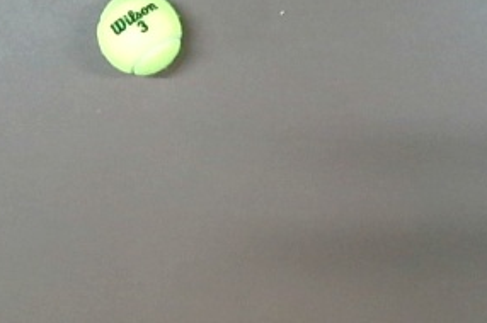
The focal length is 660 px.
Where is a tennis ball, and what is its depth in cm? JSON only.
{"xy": [138, 24], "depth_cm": 52.0}
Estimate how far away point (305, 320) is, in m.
0.630
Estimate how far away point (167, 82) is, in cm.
59.0
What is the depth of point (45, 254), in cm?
61.7
